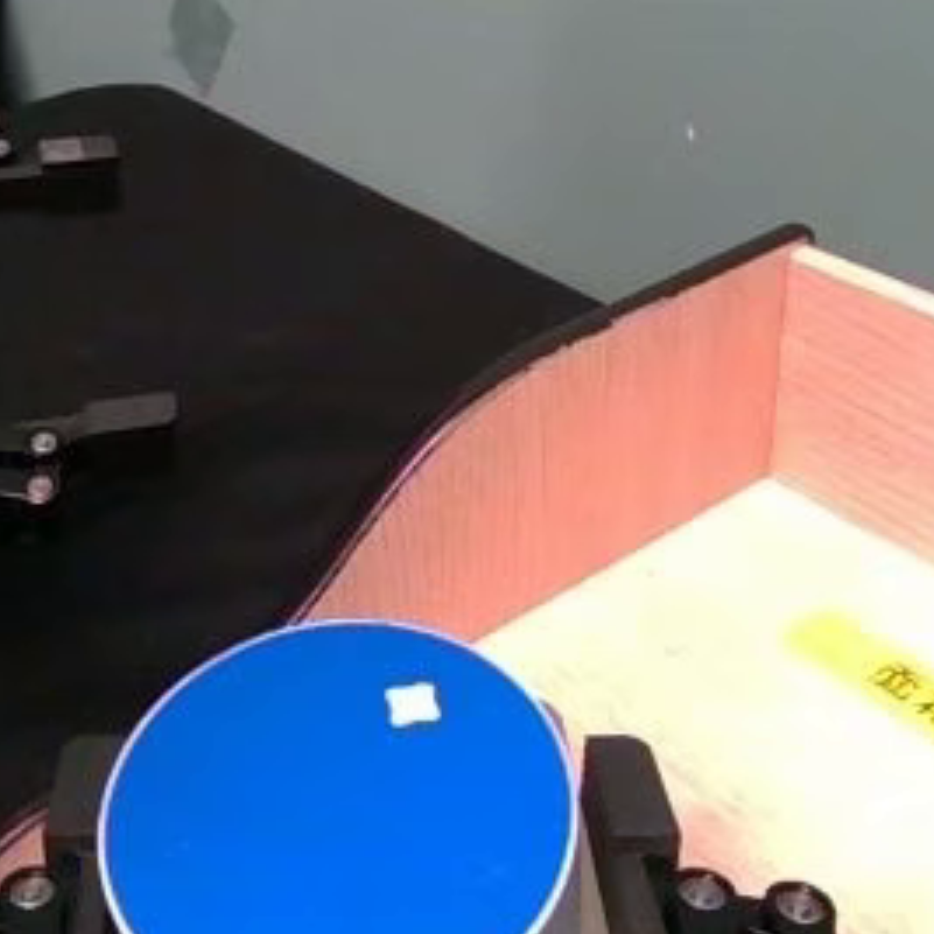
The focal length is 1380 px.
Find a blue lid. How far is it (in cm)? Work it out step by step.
Pixel: (337, 823)
Opposite edges: (103, 827), (575, 827)
Size in pixels = 575 - 103 = 472 px
True size ≈ 4.6 cm
Depth = focal length × true size / size in pixels = 1380 × 4.6 / 472 = 13.4 cm
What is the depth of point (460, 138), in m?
0.578
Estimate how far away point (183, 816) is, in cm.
13.7
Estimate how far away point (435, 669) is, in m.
0.146
